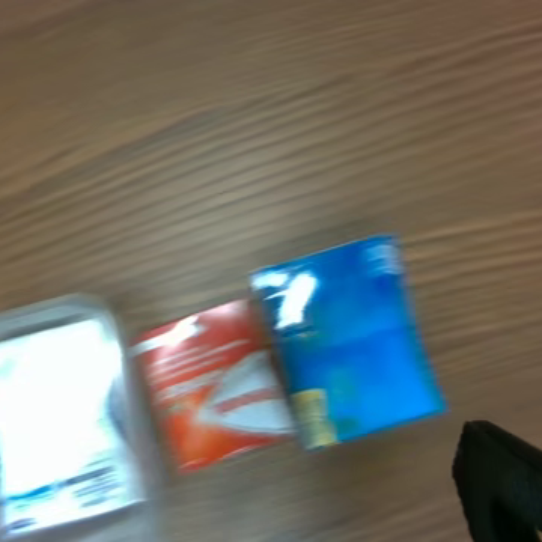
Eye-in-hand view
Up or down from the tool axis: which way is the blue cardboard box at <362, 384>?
down
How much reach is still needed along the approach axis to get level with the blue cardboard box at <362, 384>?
0.162 meters
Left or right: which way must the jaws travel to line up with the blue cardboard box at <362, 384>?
right
